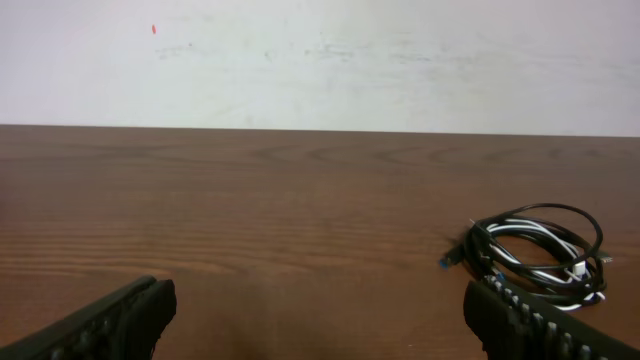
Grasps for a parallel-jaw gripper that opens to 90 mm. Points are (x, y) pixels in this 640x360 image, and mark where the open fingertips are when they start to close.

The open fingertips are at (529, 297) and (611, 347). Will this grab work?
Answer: No

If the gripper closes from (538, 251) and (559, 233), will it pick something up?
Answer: Yes

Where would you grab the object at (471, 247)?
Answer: [[544, 263], [617, 298]]

